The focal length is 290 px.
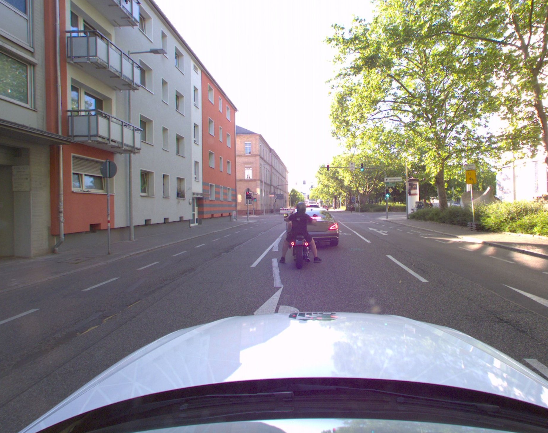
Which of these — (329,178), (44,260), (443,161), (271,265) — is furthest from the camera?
(329,178)

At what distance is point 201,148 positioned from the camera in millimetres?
22816

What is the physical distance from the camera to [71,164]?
11.1m

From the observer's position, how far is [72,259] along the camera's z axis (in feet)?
31.8

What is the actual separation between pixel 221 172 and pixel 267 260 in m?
20.7

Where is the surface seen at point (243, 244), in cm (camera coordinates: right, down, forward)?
(-118, 113, 1238)

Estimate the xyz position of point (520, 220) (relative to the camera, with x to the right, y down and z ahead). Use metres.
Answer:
(10.48, 0.16, 10.94)

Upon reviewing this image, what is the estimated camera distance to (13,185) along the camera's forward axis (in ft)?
33.2

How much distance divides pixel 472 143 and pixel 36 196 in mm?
24280

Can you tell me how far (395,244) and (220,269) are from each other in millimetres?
6596

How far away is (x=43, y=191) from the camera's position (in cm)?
1024

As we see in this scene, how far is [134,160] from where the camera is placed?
47.8 feet

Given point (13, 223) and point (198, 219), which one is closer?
point (13, 223)

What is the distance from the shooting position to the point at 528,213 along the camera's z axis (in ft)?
37.8

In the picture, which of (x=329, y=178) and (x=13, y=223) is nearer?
(x=13, y=223)

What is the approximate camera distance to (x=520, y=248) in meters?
8.52

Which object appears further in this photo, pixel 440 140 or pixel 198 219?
pixel 198 219

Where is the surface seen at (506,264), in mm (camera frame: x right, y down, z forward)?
(5806, 1199, 6526)

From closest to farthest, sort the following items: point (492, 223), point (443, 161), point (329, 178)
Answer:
point (492, 223)
point (443, 161)
point (329, 178)

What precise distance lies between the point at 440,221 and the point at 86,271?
19.5m

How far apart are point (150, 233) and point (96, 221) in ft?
13.4

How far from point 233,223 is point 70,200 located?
53.6 ft

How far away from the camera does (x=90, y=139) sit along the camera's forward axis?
10.7 metres
